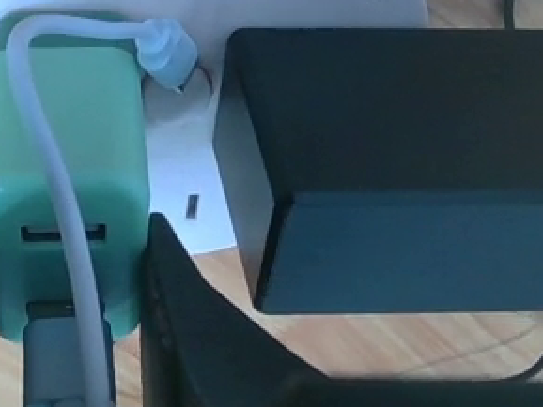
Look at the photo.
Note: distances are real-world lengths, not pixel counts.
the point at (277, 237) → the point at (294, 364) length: 4 centimetres
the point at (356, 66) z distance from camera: 14 centimetres
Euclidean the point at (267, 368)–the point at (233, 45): 8 centimetres
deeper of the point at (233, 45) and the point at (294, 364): The point at (233, 45)
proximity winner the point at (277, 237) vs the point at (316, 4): The point at (277, 237)
